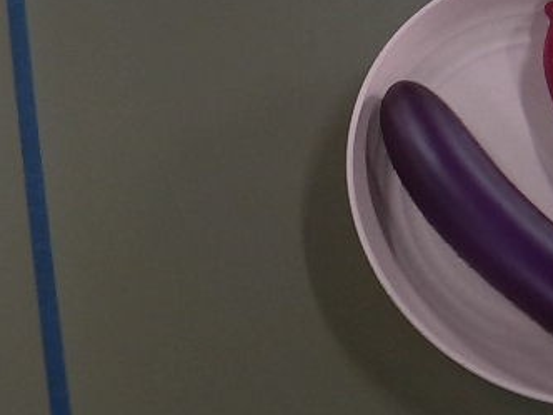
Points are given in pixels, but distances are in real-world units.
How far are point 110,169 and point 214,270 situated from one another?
0.077 meters

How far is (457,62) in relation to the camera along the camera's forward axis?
1.385 ft

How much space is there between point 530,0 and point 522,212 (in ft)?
0.429

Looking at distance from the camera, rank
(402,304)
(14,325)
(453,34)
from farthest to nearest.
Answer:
(453,34) → (14,325) → (402,304)

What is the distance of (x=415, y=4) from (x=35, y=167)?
0.226 metres

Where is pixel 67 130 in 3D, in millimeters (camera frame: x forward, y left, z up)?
(413, 112, 41)

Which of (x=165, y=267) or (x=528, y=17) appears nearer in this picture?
(x=165, y=267)

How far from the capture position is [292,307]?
15.49 inches

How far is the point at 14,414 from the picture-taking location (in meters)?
0.377

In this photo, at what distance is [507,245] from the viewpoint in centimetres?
35.5

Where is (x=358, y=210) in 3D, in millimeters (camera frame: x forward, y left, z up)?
(371, -39, -2)

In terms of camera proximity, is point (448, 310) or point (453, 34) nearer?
point (448, 310)

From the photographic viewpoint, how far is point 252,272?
39.7 cm

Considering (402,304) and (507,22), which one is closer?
(402,304)

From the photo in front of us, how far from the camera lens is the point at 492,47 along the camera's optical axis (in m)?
0.426

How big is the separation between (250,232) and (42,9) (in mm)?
171

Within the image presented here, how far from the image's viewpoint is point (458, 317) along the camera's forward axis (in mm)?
385

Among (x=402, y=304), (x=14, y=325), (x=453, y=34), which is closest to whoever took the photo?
(x=402, y=304)

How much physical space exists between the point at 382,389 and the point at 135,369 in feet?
0.406

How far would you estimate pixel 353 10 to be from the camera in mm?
435

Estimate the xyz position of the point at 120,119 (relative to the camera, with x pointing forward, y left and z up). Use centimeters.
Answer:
(41.5, 8.4, 4.7)

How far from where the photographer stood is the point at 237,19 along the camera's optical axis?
0.431m

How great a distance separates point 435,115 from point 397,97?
0.070ft
